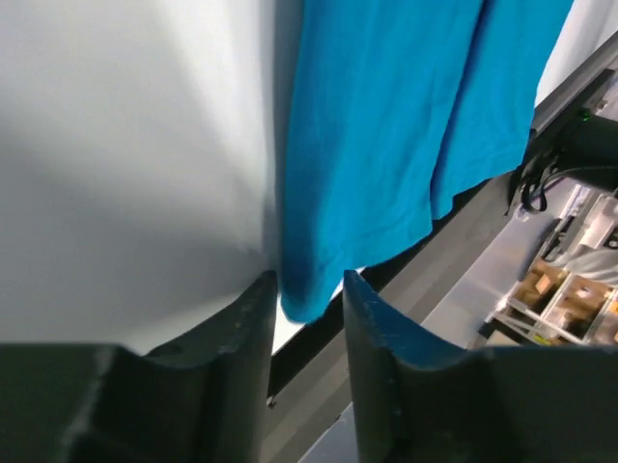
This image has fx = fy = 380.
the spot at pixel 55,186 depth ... 7.8 centimeters.
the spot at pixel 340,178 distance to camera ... 13.5 centimeters.
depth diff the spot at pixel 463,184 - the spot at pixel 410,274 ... -3.8 centimeters.
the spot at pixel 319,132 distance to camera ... 11.4 centimeters.
